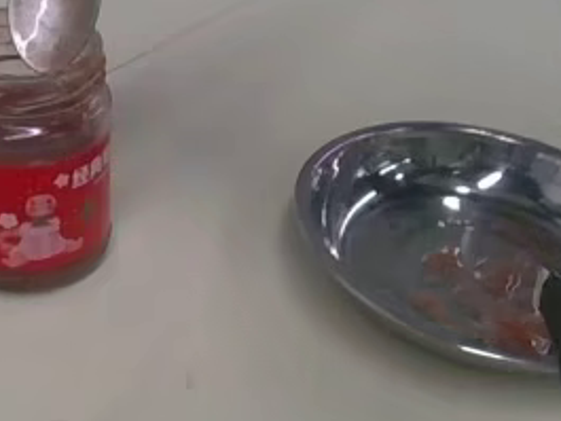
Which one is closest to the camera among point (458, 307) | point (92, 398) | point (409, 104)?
point (92, 398)

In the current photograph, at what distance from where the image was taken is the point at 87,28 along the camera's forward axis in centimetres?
25.4

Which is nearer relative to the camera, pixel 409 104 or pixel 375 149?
pixel 375 149

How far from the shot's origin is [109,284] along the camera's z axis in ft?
0.918

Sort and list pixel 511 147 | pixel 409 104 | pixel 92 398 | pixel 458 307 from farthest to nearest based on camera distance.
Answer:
1. pixel 409 104
2. pixel 511 147
3. pixel 458 307
4. pixel 92 398

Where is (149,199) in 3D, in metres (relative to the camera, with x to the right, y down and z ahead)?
(-0.051, -0.004, 0.323)

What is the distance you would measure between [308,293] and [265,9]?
0.844 ft

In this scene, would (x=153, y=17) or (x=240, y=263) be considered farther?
(x=153, y=17)

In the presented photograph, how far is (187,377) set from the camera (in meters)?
0.250

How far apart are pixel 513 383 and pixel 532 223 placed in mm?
85

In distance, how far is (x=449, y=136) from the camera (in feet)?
1.132

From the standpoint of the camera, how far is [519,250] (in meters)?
0.324

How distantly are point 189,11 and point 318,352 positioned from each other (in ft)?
0.906

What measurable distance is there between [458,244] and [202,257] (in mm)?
97

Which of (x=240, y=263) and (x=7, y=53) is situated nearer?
(x=7, y=53)

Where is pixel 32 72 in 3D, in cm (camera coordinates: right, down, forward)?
(-7.4, -4.1, 24.6)

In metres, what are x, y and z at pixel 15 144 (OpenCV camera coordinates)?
(-0.077, -0.019, 0.237)

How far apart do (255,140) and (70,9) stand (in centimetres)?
13.6

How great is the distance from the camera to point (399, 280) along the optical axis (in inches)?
11.94

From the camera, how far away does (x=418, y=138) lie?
1.122 ft

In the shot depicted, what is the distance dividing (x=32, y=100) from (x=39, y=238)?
4.6cm

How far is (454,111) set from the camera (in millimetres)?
421

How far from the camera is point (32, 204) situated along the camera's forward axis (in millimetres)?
248
